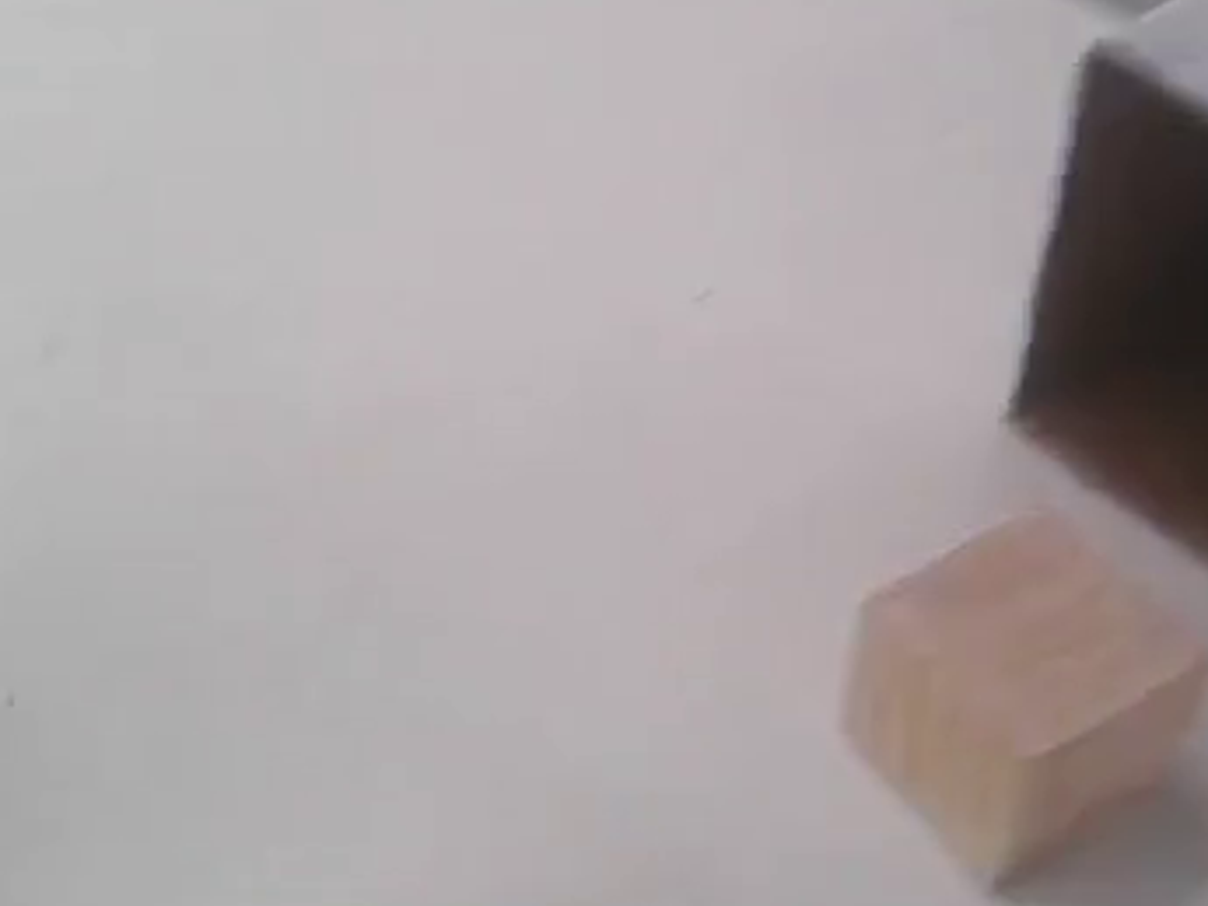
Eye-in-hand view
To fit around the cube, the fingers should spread 3.1 inches.
